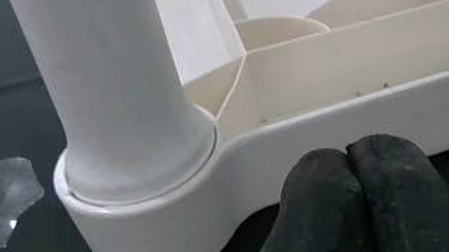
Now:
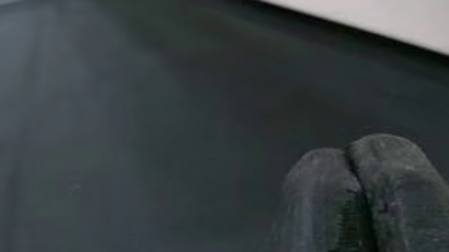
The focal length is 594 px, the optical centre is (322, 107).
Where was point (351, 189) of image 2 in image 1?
on the gripper
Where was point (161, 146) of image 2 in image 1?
hidden
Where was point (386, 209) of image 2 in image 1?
on the gripper
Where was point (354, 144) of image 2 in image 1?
on the gripper
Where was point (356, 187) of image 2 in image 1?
on the gripper
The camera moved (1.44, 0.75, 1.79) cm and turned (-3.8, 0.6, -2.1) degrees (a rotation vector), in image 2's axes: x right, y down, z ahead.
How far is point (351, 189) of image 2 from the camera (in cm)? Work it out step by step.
In image 1: it moves with the camera, so can't triangulate
Depth by eye ~ 7.7 cm
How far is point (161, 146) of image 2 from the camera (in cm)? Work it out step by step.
In image 1: hidden, so can't triangulate
Depth by eye ~ 20.0 cm
